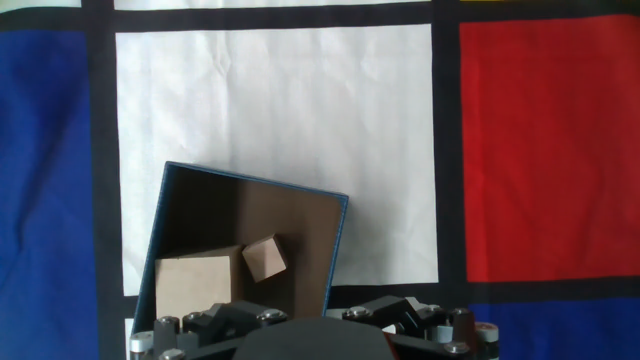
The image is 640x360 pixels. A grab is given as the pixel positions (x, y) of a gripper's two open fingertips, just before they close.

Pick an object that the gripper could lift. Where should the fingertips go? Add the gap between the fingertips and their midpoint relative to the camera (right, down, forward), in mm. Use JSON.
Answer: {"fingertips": [[320, 222], [354, 228]], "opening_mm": 30, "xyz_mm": [13, 42, 389]}

